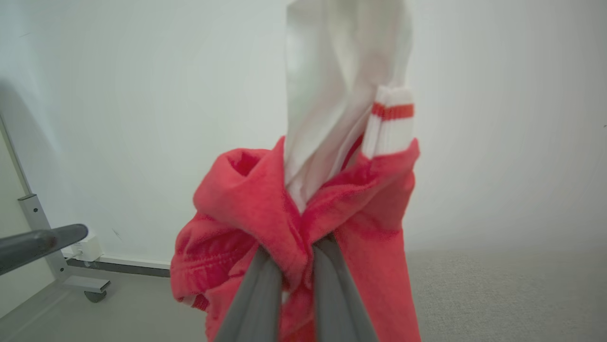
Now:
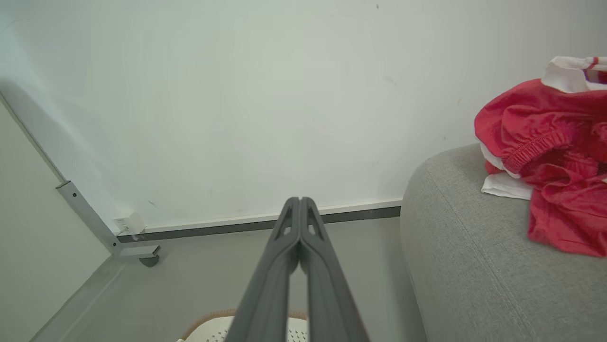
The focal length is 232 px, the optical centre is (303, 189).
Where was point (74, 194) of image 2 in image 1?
[35, 210]
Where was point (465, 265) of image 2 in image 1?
out of view
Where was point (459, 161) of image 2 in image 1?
[425, 269]
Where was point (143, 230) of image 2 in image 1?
[98, 258]
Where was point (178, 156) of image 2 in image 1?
[156, 193]
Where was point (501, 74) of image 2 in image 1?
[473, 183]
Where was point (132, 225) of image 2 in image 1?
[87, 250]
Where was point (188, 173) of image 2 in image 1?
[163, 210]
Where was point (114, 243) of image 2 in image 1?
[62, 268]
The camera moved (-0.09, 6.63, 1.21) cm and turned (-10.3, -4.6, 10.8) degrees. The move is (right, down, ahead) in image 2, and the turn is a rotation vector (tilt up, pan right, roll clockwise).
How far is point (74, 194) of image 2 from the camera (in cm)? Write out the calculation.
Match in image 1: (35, 210)
Lens distortion: too large to triangulate
Depth by eye: about 71.6 cm
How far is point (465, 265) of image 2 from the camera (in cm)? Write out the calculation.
Match in image 1: out of view, so can't triangulate
Depth by eye: about 25.2 cm
